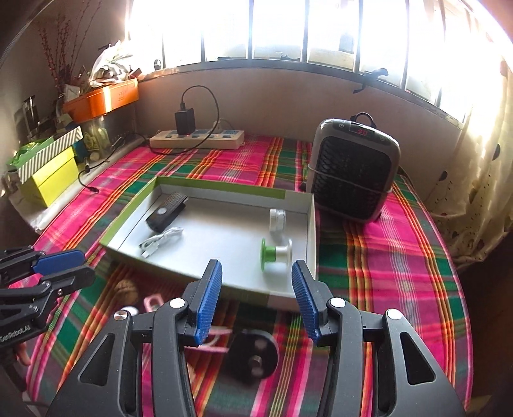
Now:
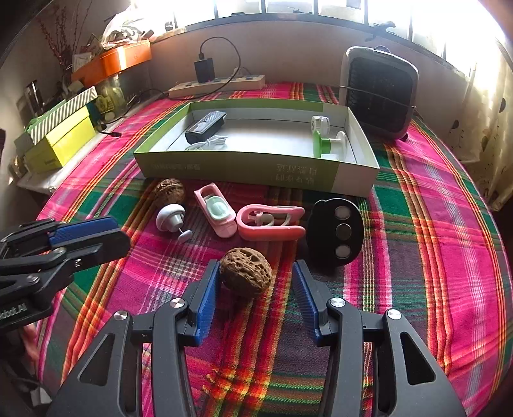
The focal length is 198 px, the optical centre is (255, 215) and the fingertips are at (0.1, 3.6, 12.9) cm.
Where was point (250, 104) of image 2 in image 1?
[212, 186]
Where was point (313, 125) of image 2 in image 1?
[270, 220]
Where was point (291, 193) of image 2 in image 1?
[227, 308]
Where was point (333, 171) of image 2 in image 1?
[265, 297]
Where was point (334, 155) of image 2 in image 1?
[279, 264]
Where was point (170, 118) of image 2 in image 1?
[137, 195]
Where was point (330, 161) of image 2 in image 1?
[259, 292]
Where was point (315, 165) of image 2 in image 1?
[246, 292]
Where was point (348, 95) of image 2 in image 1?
[315, 179]
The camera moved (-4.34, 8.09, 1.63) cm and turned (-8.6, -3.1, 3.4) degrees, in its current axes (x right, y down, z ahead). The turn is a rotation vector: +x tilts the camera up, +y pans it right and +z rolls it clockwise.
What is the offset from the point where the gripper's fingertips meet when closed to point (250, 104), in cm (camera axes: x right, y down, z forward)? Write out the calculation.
In image 1: (212, 186)
Lens distortion: too large to triangulate
Depth ≈ 25.2 cm
Right of the camera ≈ -0.7 cm
Down from the camera ≈ -15.9 cm
From the fingertips = (right, down, depth) − fingertips = (-0.7, -15.9, 25.2) − (0.1, 3.6, 12.9) = (-0.8, -19.5, 12.3) cm
Between the fingers? no
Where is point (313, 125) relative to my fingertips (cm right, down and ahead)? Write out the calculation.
In image 1: (270, 220)
Lens distortion: too large to triangulate
Depth ≈ 22.8 cm
Right of the camera ≈ 7.5 cm
Down from the camera ≈ -11.5 cm
From the fingertips = (right, down, depth) − fingertips = (7.5, -11.5, 22.8) − (0.1, 3.6, 12.9) = (7.4, -15.1, 9.9) cm
Between the fingers? no
